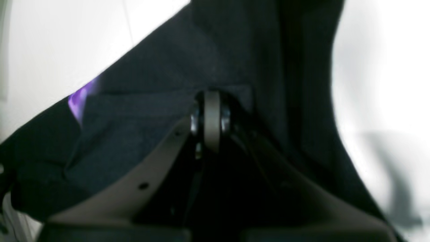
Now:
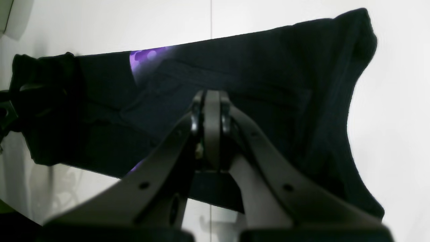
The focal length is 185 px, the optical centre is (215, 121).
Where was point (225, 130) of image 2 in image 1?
on the gripper
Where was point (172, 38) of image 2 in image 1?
[100, 67]
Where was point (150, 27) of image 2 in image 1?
[80, 61]
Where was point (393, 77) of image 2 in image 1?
[395, 29]
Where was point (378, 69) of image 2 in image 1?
[362, 23]
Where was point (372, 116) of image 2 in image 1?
[373, 110]
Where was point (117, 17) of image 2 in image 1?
[55, 61]
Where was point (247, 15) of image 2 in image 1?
[160, 11]
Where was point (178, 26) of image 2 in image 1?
[102, 52]
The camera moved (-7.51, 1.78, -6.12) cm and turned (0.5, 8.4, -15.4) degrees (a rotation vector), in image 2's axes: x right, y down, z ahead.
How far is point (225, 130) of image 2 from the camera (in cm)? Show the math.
Match in image 1: it moves with the camera, so can't triangulate
Estimated depth ~ 9.2 cm
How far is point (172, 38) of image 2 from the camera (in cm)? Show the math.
Match in image 1: (100, 67)
Lens distortion: small
Without the rotation = (100, 67) rotated by (-0.5, -8.4, 15.4) degrees = (80, 28)
Disparity in x = 80 - 172 = -92 px
Pixels from centre = 80 - 215 = -135 px
Depth = (focal length * move right - pixels from centre * move ahead) / disparity = (185 * (-7.51) - (-135) * (-6.12)) / (-92) = (-1389.35 - 826.2) / (-92) = -2215.55 / (-92) = 24.1 cm
